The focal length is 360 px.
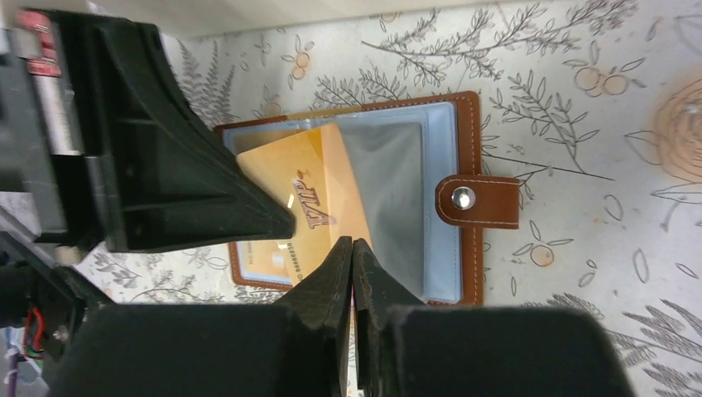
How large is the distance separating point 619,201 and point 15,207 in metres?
0.57

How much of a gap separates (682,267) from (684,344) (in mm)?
29

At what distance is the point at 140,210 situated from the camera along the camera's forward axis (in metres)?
0.17

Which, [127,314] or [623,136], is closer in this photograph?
[127,314]

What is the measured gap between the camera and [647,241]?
0.453 ft

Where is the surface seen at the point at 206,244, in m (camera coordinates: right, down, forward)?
(-0.074, 0.021, 0.179)

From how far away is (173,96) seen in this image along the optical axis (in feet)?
0.54

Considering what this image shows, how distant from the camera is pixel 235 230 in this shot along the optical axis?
7.31 inches

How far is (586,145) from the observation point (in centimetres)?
14.8

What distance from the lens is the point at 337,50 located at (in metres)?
0.20

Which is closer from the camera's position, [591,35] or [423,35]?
[591,35]

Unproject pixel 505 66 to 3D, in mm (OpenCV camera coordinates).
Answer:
(69, -62, 163)

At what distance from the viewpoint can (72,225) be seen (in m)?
0.15

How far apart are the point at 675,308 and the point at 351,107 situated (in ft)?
0.55

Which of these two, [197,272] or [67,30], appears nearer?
[67,30]

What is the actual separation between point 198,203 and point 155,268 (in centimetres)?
15.1

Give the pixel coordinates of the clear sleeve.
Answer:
(393, 165)

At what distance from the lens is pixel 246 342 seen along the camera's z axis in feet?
0.10
